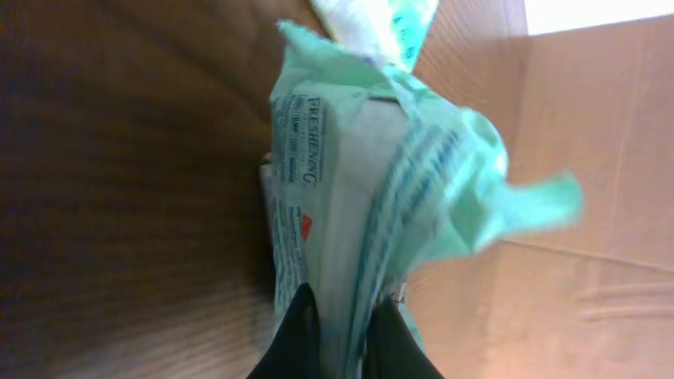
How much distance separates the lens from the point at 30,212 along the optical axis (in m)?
0.068

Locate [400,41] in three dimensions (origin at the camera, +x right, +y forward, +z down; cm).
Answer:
(2.5, 12.9, -5.5)

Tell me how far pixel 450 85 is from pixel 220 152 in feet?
0.776

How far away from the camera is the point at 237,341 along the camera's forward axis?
0.118m

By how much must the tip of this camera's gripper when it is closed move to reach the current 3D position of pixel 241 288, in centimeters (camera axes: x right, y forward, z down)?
(-3.2, 2.3, 0.0)

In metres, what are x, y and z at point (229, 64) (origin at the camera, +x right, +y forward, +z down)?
(-0.032, 0.104, -0.038)

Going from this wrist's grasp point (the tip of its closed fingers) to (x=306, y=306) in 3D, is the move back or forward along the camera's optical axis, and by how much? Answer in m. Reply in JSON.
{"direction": "back", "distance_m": 0.017}

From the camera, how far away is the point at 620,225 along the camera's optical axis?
49.2 centimetres

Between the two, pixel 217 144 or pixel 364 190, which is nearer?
pixel 364 190

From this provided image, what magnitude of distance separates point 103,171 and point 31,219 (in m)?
0.017

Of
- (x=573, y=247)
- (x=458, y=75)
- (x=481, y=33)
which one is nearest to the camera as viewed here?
(x=458, y=75)

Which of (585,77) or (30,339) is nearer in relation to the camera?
(30,339)

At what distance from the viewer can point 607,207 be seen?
19.75 inches

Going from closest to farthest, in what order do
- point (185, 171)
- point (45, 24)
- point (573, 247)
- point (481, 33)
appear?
point (45, 24)
point (185, 171)
point (481, 33)
point (573, 247)

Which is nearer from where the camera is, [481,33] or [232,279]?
[232,279]

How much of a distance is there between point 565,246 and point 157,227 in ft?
1.970

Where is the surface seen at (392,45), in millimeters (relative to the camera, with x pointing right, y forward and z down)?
(22, 128, -54)

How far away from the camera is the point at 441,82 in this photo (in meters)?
0.267

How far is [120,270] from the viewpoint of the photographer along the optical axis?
0.084 meters

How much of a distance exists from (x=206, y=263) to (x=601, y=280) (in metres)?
0.598

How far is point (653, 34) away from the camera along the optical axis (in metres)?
0.488

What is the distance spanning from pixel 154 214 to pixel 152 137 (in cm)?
2.0

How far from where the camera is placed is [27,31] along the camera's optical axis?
0.066 meters

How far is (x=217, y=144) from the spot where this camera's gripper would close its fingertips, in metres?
0.060

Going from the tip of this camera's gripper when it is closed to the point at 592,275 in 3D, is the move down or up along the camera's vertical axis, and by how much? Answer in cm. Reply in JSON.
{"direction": "down", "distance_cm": 9.6}

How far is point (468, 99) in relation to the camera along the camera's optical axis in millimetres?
337

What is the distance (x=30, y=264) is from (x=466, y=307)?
441 millimetres
